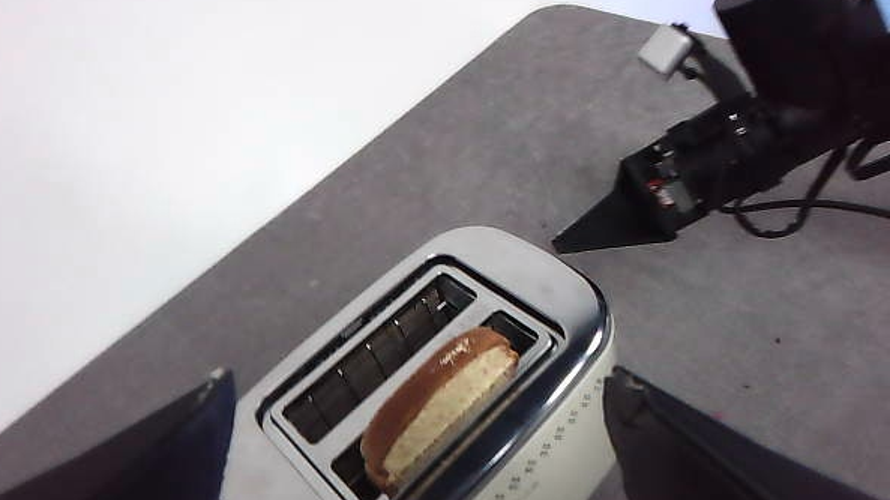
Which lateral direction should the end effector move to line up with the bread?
Right

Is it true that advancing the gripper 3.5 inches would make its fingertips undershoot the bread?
Yes

